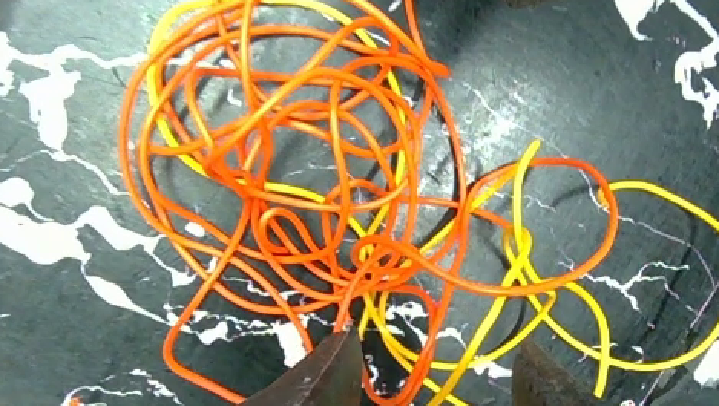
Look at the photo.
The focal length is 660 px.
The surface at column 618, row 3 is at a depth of 0.19 m.
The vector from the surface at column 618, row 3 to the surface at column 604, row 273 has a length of 0.08 m.
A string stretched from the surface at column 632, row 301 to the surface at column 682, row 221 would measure 0.03 m.
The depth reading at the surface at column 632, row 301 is 0.20 m.
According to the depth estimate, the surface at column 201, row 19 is 0.17 m from the camera.
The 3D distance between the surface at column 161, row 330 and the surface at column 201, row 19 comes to 0.08 m.
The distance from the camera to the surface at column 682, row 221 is 0.20 m.
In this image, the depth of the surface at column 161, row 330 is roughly 0.18 m.
